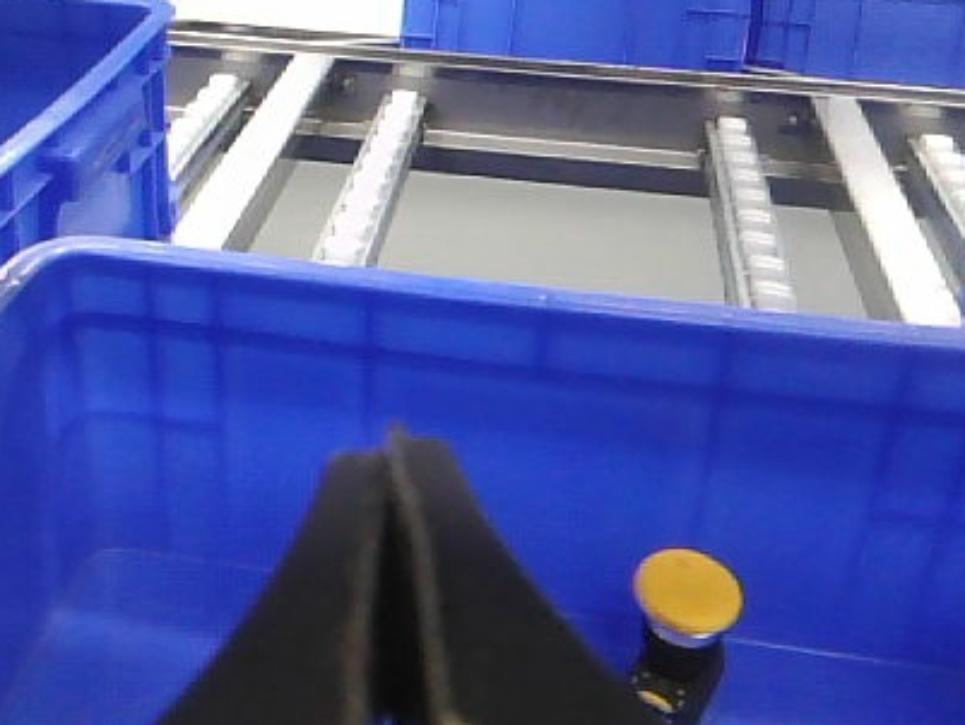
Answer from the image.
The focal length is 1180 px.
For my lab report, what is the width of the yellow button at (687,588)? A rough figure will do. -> 38 millimeters
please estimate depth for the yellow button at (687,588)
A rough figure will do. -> 428 millimeters
